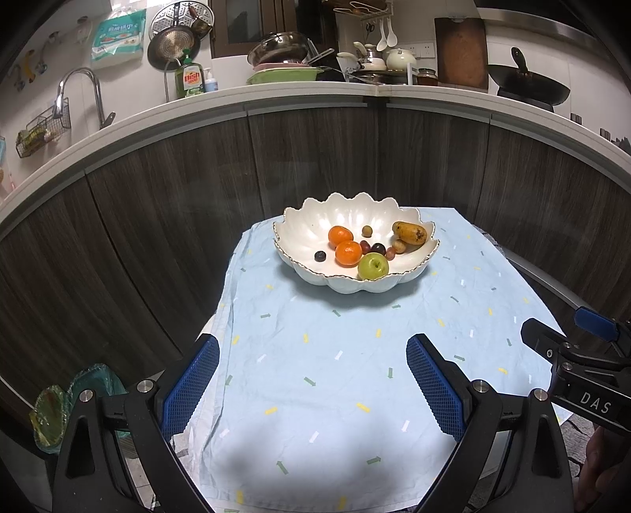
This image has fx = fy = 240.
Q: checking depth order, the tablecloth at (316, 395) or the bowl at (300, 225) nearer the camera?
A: the tablecloth
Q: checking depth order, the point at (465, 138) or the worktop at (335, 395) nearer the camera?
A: the worktop at (335, 395)
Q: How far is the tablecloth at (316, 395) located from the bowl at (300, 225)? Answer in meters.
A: around 0.320 meters
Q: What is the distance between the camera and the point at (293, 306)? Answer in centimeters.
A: around 35.4 centimeters
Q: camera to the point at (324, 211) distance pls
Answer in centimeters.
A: around 50.3 centimeters
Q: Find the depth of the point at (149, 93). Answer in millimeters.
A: around 578 millimeters
